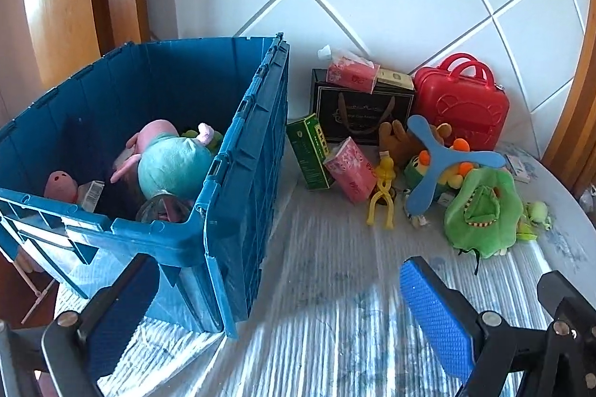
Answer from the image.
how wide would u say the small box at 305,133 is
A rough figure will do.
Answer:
about 7cm
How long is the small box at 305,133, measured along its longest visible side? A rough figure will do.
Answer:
about 16cm
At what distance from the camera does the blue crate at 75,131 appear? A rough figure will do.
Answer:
about 46cm
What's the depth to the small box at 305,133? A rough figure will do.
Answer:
about 60cm
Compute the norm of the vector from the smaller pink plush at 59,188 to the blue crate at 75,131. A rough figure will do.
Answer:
about 16cm
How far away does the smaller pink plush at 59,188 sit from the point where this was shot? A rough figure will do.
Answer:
about 34cm
